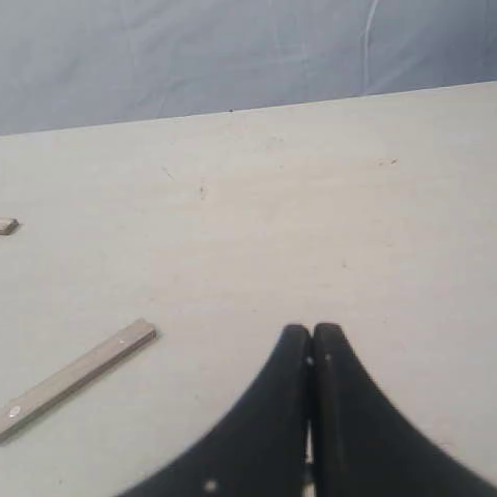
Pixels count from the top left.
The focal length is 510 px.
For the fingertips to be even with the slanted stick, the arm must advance 17.3 centimeters.
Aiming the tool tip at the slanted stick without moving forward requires 15.1 centimeters left and 13.3 centimeters down.
